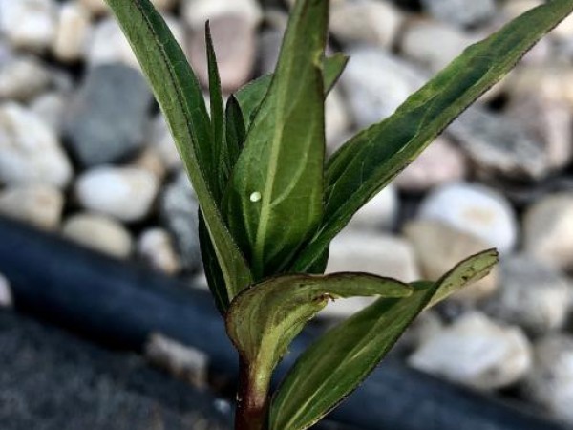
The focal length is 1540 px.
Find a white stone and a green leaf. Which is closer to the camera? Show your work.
White stone: pixel (476, 354), depth ≈ 33.7 cm
Green leaf: pixel (291, 311), depth ≈ 18.4 cm
Depths: 18.4 < 33.7
Answer: green leaf
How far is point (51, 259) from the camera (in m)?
0.334
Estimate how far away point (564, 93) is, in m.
0.449
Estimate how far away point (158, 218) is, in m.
0.384
